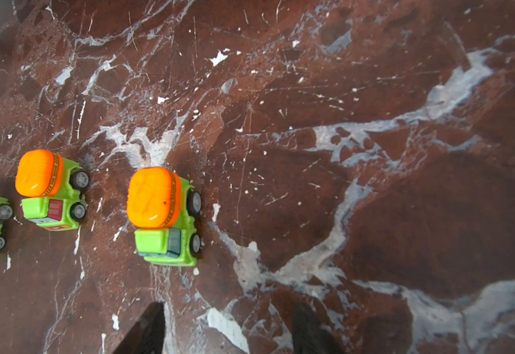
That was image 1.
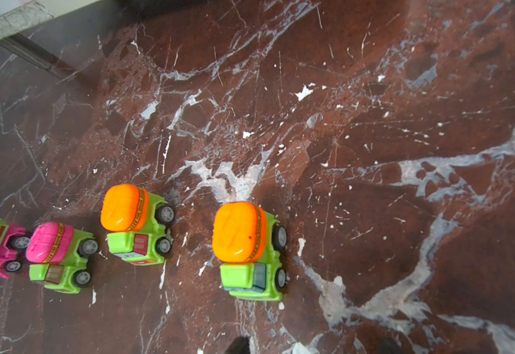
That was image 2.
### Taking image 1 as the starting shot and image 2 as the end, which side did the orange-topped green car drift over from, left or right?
Left.

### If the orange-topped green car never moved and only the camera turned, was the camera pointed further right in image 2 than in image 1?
No.

